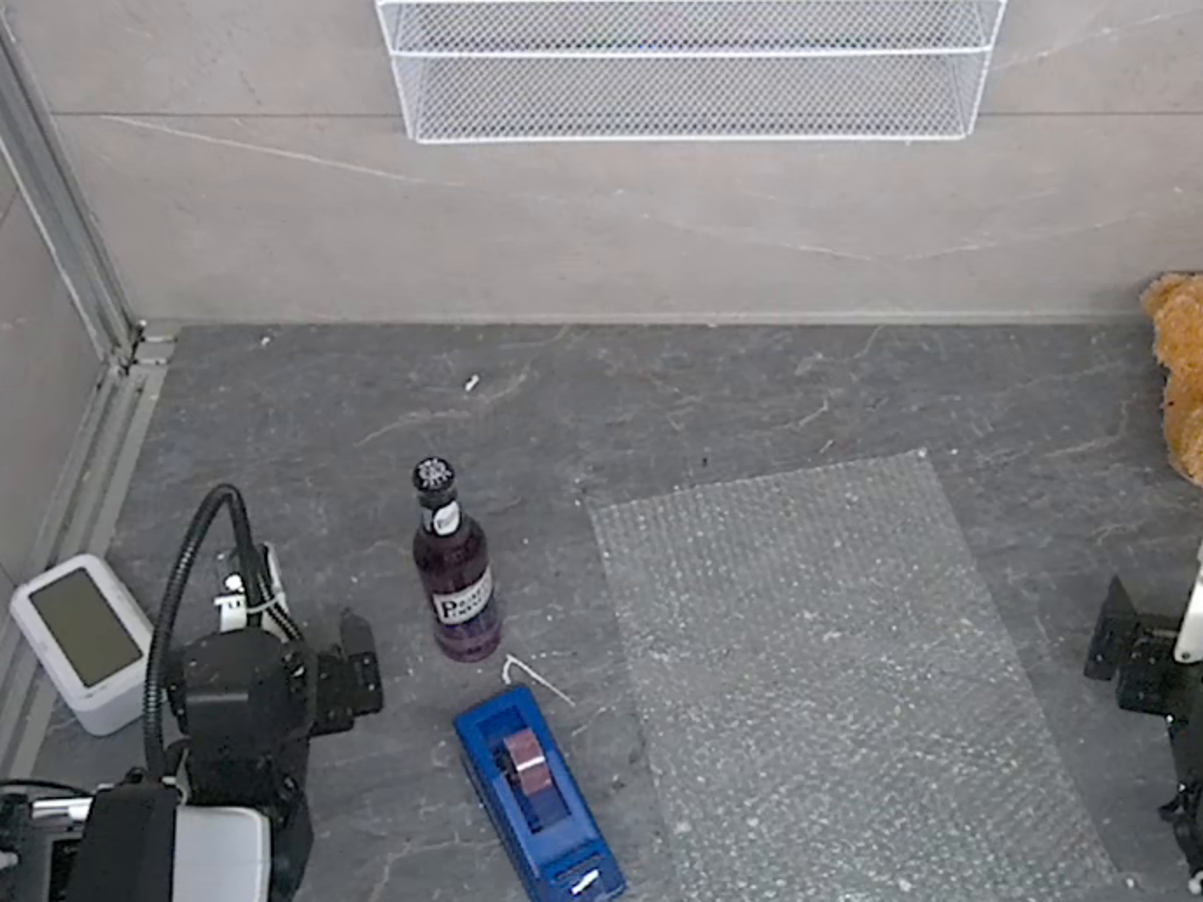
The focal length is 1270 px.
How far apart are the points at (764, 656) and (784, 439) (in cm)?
23.0
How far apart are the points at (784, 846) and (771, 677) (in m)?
0.134
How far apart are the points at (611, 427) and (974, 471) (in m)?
0.328
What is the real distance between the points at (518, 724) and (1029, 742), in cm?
38.2
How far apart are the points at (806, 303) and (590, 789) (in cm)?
53.8
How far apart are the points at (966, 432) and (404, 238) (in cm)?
54.9
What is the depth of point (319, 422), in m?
1.165
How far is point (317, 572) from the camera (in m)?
1.059
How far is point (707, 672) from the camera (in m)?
0.990
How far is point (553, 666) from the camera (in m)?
1.005
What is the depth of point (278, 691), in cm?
75.7
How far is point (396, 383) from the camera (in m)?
1.196
